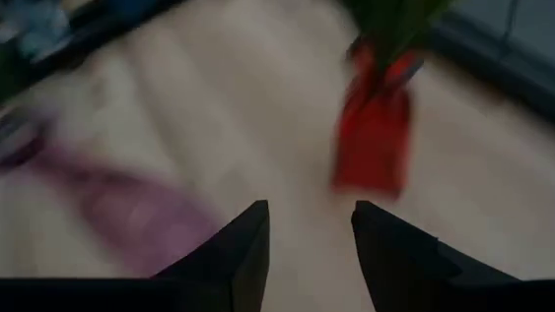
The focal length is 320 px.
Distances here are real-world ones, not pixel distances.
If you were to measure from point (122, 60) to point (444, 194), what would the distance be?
1.187 feet

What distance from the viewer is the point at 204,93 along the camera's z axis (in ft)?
1.056

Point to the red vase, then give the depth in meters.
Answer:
(371, 142), 0.184 meters

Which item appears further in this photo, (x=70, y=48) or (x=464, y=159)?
(x=70, y=48)

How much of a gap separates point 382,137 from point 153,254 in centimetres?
18.4

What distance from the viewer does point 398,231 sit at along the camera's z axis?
79 millimetres

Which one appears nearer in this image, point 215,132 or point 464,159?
point 464,159

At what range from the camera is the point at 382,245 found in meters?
0.081

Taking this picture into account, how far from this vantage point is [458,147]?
0.786 ft

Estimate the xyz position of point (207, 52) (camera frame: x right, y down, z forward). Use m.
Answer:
(-0.077, -0.114, 0.353)

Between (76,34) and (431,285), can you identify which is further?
(76,34)

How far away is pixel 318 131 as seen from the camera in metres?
0.271

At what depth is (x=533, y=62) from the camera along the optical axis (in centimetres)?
25.3

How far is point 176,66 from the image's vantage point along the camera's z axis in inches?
13.82

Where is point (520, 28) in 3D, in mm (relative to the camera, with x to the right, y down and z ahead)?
(227, -120, 291)

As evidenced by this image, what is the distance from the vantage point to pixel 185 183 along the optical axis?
0.270m

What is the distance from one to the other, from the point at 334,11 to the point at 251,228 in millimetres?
328

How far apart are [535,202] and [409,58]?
147mm
